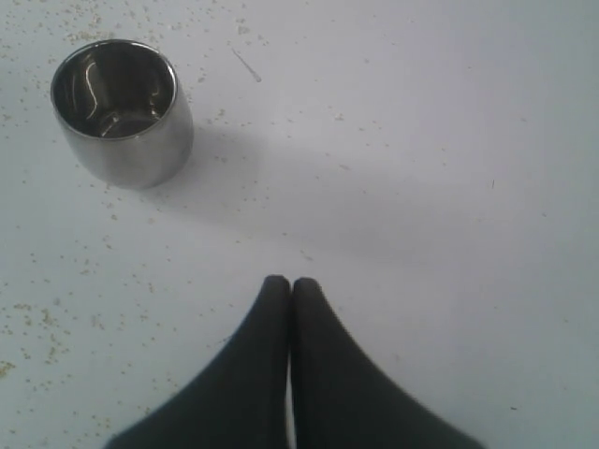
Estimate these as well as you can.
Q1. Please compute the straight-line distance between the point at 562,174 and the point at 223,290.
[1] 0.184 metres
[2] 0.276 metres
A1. 2

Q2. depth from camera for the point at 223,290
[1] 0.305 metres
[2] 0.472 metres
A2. 1

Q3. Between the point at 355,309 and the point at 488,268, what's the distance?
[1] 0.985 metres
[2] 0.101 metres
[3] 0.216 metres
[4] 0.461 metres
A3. 2

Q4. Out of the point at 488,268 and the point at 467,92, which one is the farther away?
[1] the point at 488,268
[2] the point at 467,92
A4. 2

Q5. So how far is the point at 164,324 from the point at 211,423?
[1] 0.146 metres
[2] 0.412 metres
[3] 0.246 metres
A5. 3

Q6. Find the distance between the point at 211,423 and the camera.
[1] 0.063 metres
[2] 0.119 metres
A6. 1

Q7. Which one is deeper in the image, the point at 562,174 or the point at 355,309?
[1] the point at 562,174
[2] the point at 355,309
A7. 1

